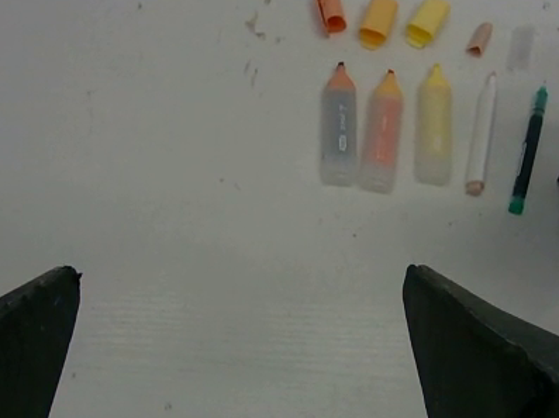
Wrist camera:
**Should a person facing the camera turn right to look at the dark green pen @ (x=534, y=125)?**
no

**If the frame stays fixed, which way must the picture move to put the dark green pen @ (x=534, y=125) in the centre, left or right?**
left

